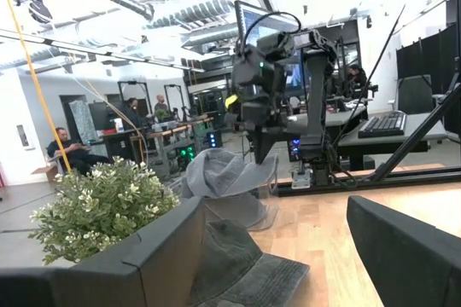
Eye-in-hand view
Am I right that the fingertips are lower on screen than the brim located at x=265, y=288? No.
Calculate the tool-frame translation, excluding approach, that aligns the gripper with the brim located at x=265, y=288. Right: 12 millimeters, down: 230 millimeters.
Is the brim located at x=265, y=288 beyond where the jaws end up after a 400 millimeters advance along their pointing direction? No.
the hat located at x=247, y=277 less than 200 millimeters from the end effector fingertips No.
